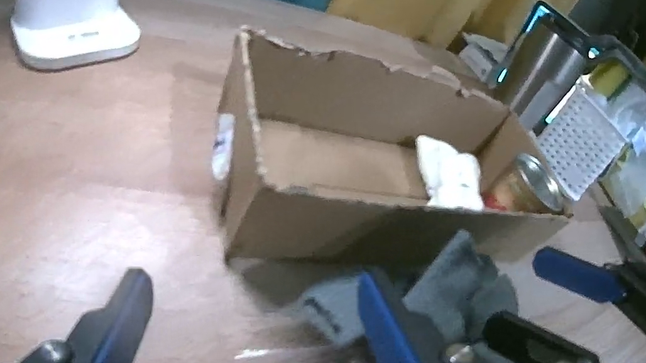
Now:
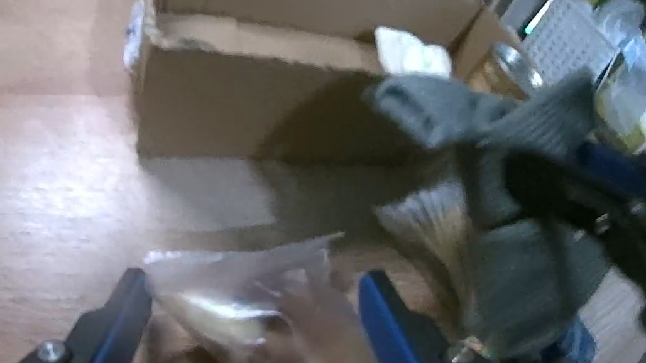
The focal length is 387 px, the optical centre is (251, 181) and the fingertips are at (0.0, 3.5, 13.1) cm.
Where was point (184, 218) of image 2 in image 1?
[265, 314]
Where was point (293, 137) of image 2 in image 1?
[363, 251]
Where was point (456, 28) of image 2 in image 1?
[485, 132]
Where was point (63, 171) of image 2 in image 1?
[158, 266]
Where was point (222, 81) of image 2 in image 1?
[314, 214]
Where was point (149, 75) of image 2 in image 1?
[253, 202]
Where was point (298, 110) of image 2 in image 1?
[370, 234]
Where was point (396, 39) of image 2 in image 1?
[434, 149]
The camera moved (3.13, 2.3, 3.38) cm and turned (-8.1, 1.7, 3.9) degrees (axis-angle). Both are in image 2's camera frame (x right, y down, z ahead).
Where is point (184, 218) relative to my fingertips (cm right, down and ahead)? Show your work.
Same point in image 1: (265, 314)
Lens distortion: small
With the camera's turn undone = (265, 314) rotated by (8.1, -1.7, -3.9) degrees = (260, 254)
Disparity in x = 260 - 184 = 76 px
Pixels from centre = 260 - 251 = 9 px
Depth = (focal length · move right - pixels from centre · move ahead) / disparity = (387 · 3.13 - 9 · 3.38) / 76 = (1211.31 - 30.42) / 76 = 1180.89 / 76 = 15.5 cm
Right of the camera = (x - centre x) · depth / focal length = (184 - 251) · 15.5 / 387 = -2.7 cm
Down from the camera = (y - centre y) · depth / focal length = (218 - 181) · 15.5 / 387 = 1.5 cm
Offset = (right, down, depth) - fingertips = (-2.7, 1.5, 15.5) - (0.0, 3.5, 13.1) = (-2.7, -2.0, 2.4) cm
Between the fingers? no
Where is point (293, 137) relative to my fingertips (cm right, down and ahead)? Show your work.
Same point in image 1: (363, 251)
Lens distortion: too large to triangulate
Depth ≈ 16.9 cm
Right of the camera = (x - centre x) · depth / focal length = (293 - 251) · 16.9 / 387 = 1.8 cm
Down from the camera = (y - centre y) · depth / focal length = (137 - 181) · 16.9 / 387 = -1.9 cm
Offset = (right, down, depth) - fingertips = (1.8, -1.9, 16.9) - (0.0, 3.5, 13.1) = (1.8, -5.4, 3.8) cm
Between the fingers? no
